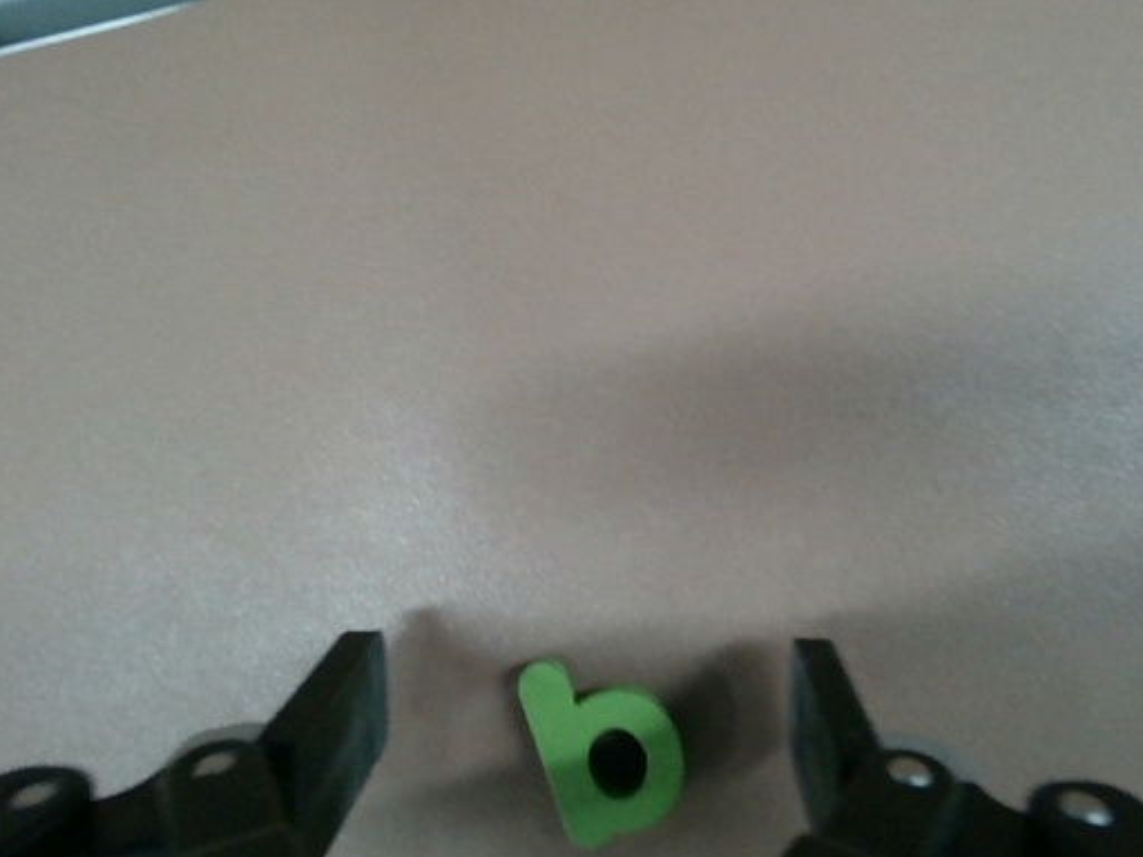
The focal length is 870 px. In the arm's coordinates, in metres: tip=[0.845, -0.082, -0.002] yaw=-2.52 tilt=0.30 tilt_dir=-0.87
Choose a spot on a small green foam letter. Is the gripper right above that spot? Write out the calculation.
Small green foam letter: at (612, 755)
Spot straight below the gripper: (586, 691)
Offset right in the picture ≈ 0.005 m
Offset up in the picture ≈ -0.011 m
Picture right, in the arm's axes = (cos(yaw), sin(yaw)) = (cos(-2.52), sin(-2.52)) = (-0.813, -0.582)
Picture up, in the arm's axes = (-sin(yaw), cos(yaw)) = (0.582, -0.813)
Move = offset right * picture right + offset up * picture up = 0.005 * (-0.813, -0.582) + (-0.011) * (0.582, -0.813) = (-0.010, 0.006) m
Target = tip + move = (0.845, -0.082) + (-0.010, 0.006) = (0.835, -0.076) m
Distance to move = sqrt((-0.010)^2 + 0.006^2) = 0.012 m
Lined up (within 0.02 m)? 0.012 < 0.02, so yes
